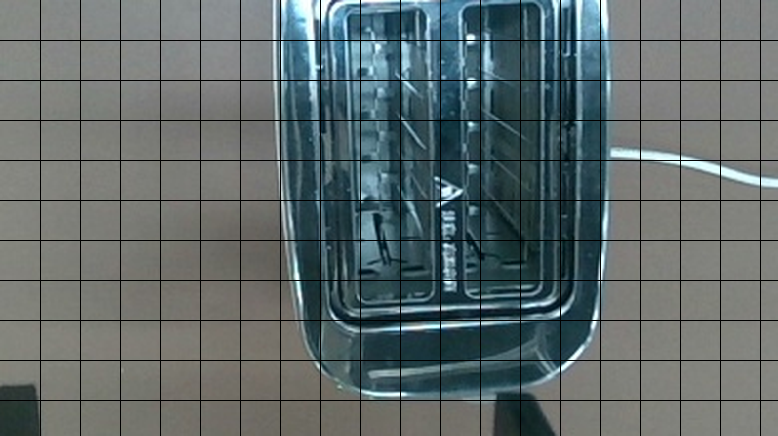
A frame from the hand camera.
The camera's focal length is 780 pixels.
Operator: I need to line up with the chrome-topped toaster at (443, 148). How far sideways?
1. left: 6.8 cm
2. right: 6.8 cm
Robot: 2
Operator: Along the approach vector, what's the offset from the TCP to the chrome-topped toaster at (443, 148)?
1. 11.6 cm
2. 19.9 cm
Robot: 2
